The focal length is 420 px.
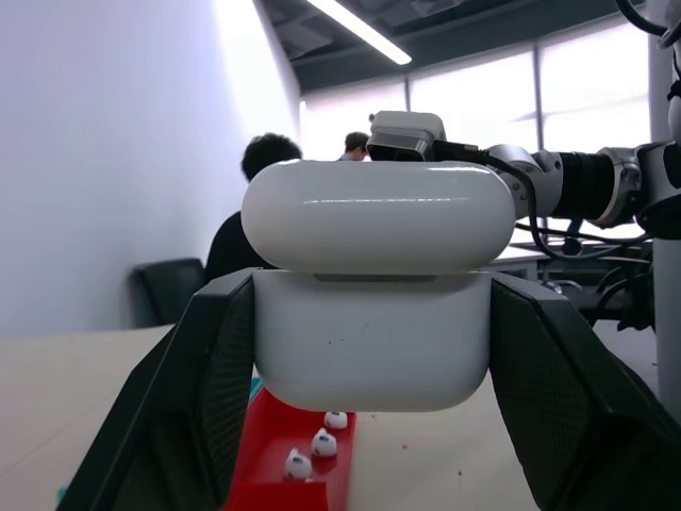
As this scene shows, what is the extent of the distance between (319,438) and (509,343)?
25.5cm

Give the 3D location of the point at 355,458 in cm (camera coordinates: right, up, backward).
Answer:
(1.2, -14.6, -30.1)

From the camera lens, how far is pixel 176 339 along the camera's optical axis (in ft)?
0.226

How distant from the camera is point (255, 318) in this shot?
0.091 metres

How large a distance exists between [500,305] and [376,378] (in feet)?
0.098

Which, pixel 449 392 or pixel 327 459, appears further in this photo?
pixel 327 459

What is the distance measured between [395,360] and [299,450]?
26.5 cm

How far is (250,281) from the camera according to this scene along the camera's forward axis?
9.3cm

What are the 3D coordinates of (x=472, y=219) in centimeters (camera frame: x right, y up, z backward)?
(2.4, 0.7, -7.6)

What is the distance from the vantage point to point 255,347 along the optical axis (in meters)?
0.091

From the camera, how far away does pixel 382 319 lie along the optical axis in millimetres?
86

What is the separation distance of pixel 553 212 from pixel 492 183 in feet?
1.056

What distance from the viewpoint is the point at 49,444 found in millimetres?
348

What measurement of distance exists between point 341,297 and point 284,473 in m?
0.245

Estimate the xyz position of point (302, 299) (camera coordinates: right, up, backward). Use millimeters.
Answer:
(-8, -9, -87)

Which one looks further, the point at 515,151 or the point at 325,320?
the point at 515,151

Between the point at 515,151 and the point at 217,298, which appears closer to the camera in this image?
the point at 217,298

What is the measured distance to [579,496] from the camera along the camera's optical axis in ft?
0.212

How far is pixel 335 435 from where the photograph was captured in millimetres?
324

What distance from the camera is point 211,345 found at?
6.7 cm
